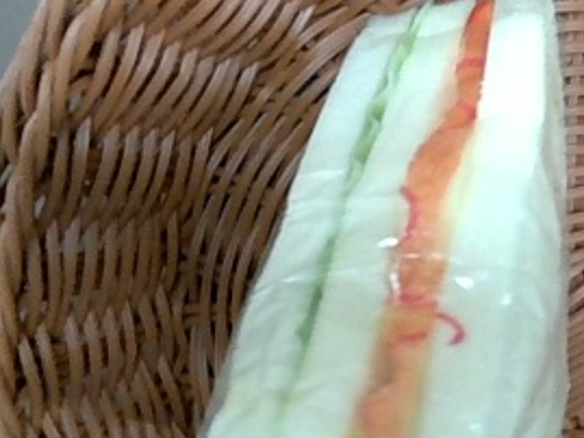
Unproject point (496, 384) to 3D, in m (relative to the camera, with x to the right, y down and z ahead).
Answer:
(0.034, 0.028, 0.136)

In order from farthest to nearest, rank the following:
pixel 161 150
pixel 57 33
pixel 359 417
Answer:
pixel 161 150 > pixel 57 33 > pixel 359 417

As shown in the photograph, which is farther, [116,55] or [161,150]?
[161,150]

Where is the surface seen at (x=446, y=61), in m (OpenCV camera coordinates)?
(0.033, -0.033, 0.177)

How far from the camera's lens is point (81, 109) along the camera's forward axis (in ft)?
0.632

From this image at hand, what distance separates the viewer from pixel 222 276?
0.750ft

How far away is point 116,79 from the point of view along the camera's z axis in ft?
0.636

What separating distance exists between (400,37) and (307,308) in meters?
0.072

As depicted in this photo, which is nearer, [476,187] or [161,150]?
[476,187]

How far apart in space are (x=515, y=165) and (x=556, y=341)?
0.034 m

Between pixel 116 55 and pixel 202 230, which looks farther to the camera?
pixel 202 230

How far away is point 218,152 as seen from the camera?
0.739ft

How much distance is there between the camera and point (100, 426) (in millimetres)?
222

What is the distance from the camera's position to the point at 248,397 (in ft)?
0.467

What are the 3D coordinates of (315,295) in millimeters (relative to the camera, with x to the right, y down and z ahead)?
(4, 14, 149)

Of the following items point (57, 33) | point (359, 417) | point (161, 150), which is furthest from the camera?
point (161, 150)

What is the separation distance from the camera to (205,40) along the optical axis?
20.2cm

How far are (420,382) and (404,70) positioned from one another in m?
0.072

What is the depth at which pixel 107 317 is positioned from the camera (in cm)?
22.0

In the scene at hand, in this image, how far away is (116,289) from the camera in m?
0.221

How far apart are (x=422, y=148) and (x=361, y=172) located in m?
0.013

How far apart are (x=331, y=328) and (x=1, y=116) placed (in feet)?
0.300
